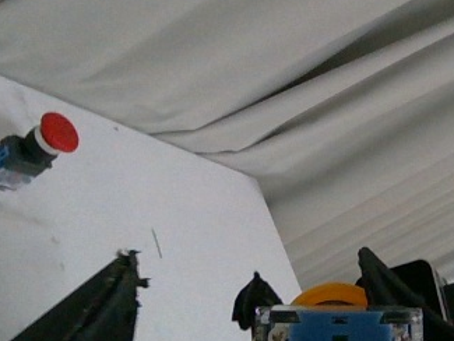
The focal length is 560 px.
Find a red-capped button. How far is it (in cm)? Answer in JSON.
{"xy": [60, 134], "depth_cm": 46.1}
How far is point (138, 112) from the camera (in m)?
0.666
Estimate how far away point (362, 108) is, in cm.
80.4
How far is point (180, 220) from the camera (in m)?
0.712
